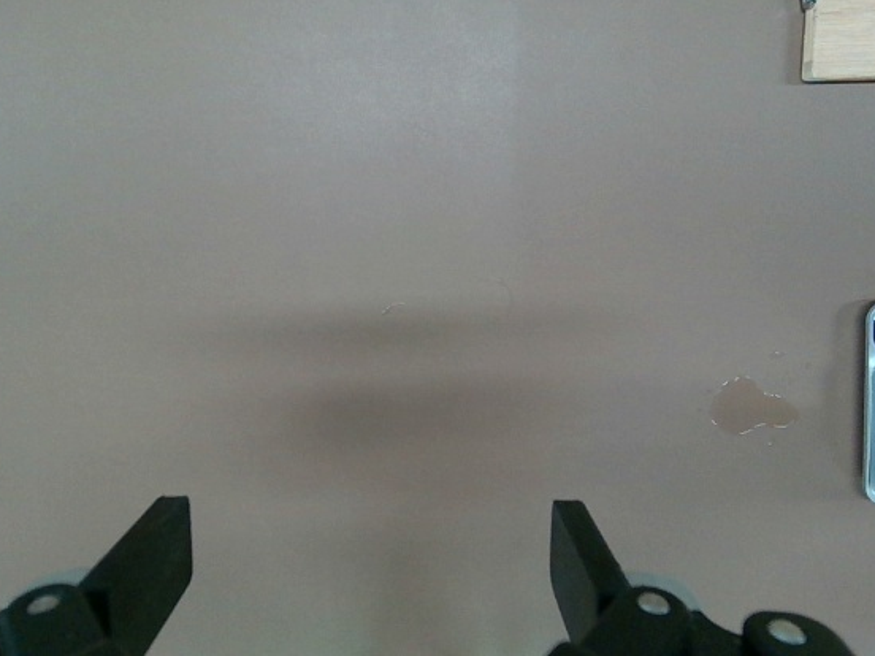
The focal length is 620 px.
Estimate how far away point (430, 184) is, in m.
0.563
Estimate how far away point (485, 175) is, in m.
0.561
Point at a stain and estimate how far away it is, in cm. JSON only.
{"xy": [744, 409], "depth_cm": 59.4}
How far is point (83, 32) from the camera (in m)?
0.543
